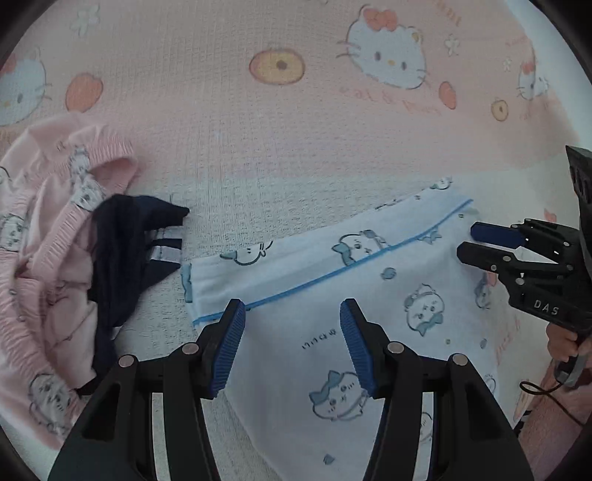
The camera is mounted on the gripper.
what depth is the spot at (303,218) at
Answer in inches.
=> Its depth is about 7.5 in.
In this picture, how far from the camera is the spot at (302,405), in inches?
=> The depth is 5.3 in.
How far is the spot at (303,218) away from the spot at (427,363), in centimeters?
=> Straight line: 14.7 cm.
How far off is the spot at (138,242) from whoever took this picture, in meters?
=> It's 0.150 m away.
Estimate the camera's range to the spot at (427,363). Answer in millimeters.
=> The depth is 70 mm.
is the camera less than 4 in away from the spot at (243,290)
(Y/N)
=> N
